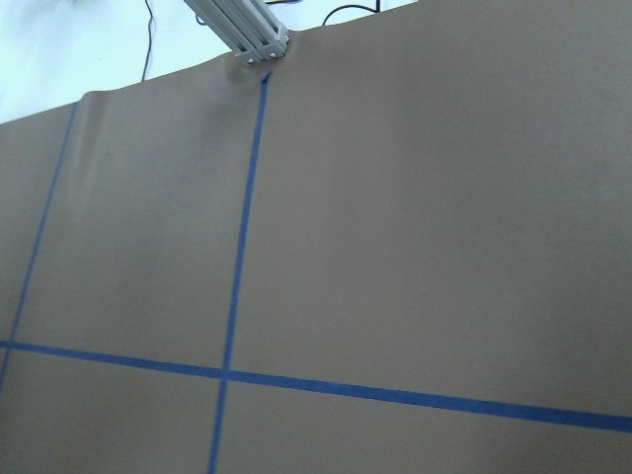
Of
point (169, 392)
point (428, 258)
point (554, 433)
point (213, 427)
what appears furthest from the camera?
point (169, 392)

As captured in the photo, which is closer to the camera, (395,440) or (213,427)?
(395,440)

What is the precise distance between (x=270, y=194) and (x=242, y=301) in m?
0.12

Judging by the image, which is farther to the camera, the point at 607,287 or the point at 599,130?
the point at 599,130

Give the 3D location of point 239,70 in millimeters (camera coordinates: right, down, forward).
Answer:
(-100, -212, 587)

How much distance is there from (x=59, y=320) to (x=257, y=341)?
33.1 cm

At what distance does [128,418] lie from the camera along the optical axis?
19.87 inches

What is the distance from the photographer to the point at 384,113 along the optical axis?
46.1 centimetres

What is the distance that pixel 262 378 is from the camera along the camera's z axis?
438 millimetres

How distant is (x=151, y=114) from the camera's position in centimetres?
65.2

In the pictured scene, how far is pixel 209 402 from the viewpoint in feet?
1.50

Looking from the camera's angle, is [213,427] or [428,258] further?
[213,427]

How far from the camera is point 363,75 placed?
1.603 ft

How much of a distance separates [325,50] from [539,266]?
0.34 m

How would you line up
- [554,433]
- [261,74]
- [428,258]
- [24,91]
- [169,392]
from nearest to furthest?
[554,433] → [428,258] → [169,392] → [261,74] → [24,91]

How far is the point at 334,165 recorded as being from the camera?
472 mm

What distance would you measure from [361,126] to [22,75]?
107.3 cm

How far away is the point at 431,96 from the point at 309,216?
0.548 ft

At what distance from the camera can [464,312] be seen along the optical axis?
36.8 cm

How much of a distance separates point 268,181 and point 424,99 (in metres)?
0.19

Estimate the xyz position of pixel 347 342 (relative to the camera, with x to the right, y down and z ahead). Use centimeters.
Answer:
(2.7, 9.5, 40.8)

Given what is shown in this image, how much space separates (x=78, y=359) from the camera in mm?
573

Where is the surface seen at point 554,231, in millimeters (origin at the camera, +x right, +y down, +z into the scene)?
(184, -3, 353)
